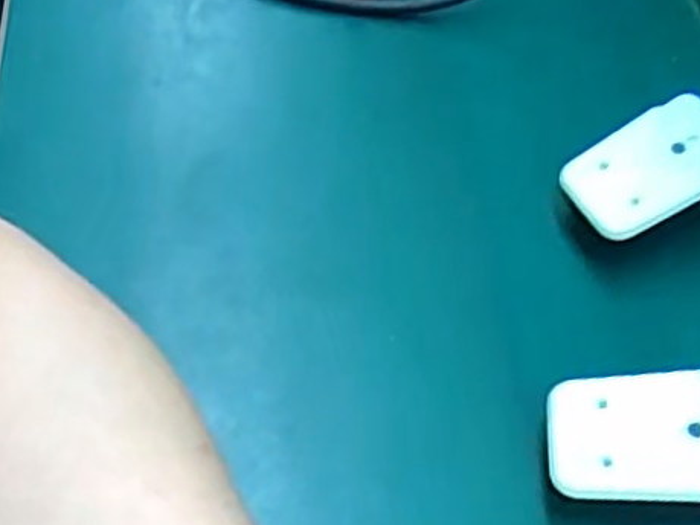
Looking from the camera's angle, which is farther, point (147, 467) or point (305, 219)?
point (305, 219)

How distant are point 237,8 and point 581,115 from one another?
17.3cm

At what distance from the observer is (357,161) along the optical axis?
16.77 inches

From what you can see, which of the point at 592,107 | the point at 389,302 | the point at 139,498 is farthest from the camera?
the point at 592,107

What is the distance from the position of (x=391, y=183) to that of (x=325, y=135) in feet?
0.121

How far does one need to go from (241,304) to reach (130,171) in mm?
87

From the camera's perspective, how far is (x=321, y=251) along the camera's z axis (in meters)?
0.402

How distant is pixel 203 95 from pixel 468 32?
0.131 m

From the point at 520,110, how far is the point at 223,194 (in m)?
0.141

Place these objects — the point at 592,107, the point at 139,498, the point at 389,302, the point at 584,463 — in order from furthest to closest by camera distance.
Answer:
1. the point at 592,107
2. the point at 389,302
3. the point at 584,463
4. the point at 139,498

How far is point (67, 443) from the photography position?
0.247 meters

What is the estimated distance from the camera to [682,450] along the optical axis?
317 mm

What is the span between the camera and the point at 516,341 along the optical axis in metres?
0.386

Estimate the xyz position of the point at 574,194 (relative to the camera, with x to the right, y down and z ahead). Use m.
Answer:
(0.089, -0.027, 0.393)

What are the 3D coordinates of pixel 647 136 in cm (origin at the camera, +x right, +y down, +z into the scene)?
(11.9, -5.0, 39.5)

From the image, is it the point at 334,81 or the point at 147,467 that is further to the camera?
the point at 334,81

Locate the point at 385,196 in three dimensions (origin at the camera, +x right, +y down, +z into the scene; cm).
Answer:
(1.5, -2.8, 41.9)

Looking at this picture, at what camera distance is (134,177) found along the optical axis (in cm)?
42.0

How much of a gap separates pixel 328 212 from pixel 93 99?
4.89 inches

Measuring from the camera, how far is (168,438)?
258 millimetres

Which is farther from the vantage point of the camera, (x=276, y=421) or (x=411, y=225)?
(x=411, y=225)

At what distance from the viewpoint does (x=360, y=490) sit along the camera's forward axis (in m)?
0.341

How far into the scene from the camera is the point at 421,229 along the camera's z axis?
0.414 meters
